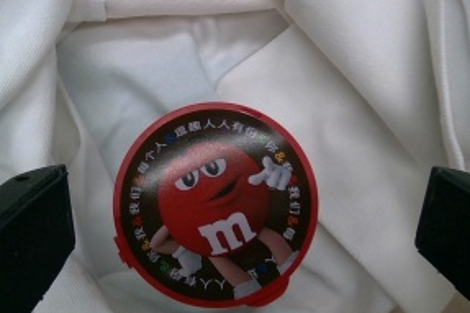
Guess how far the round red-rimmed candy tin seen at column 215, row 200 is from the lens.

~4.3 inches

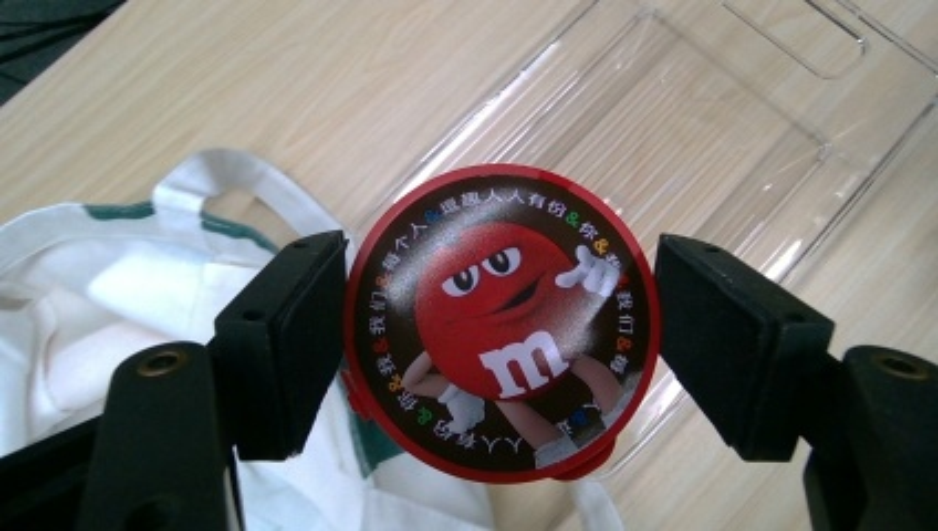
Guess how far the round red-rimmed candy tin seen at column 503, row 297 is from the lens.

~3.8 inches

